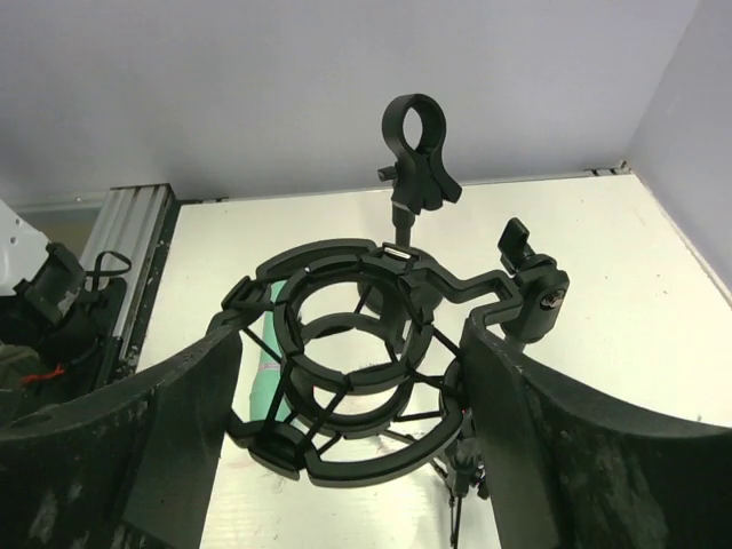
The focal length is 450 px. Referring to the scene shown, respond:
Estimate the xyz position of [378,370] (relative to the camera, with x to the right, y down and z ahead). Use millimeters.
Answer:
(3, 29, 138)

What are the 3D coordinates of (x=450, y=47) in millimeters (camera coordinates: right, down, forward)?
(106, -299, 582)

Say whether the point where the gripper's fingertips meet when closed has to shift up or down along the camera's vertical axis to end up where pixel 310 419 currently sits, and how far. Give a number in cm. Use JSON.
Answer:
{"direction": "down", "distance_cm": 2.6}

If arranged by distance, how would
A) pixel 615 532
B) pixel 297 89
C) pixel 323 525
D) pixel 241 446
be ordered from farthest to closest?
pixel 297 89 > pixel 323 525 > pixel 241 446 > pixel 615 532

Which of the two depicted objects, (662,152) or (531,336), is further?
(662,152)

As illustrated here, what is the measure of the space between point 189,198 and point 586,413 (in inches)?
29.53

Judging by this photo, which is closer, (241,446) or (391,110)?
(241,446)

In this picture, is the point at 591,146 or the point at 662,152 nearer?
the point at 662,152

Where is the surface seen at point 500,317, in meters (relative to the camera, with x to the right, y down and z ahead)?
(0.050, 0.015, 0.171)

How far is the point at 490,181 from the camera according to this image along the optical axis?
724mm

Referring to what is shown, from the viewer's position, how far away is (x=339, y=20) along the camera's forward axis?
545 millimetres

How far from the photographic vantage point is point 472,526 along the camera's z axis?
1.299 ft

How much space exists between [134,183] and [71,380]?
34.1 centimetres

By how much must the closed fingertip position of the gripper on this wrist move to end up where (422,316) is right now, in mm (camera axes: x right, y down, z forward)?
(24, -6, 3)

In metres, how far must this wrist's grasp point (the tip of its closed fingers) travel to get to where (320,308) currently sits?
0.405

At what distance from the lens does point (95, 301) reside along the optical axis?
0.553m

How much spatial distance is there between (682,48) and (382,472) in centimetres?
72.5

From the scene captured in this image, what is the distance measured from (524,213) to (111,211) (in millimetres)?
615

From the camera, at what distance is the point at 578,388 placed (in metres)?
0.092

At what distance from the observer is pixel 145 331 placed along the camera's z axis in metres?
0.540

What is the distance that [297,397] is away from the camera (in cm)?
14.5

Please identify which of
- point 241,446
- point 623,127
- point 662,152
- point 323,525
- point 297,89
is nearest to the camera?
point 241,446

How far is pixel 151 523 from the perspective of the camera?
0.086 m

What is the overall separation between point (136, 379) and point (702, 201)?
702 millimetres

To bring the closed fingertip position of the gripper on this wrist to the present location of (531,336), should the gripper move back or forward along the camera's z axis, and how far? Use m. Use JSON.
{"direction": "forward", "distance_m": 0.041}

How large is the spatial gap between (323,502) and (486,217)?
16.87 inches

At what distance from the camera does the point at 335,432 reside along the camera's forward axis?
5.97 inches
